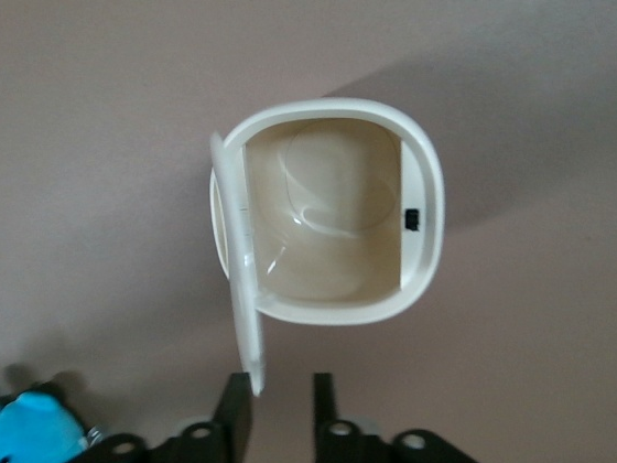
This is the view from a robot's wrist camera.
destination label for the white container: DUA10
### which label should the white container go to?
it should go to DUA10

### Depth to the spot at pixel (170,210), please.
15.8 inches.

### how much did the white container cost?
can't tell the price from a photo.

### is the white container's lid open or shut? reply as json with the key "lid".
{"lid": "open"}

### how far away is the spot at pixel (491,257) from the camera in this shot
14.5 inches.

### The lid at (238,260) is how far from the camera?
9.8 inches.

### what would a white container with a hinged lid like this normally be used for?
it's normally used for holding things like small items or rubbish, with the lid to cover them.

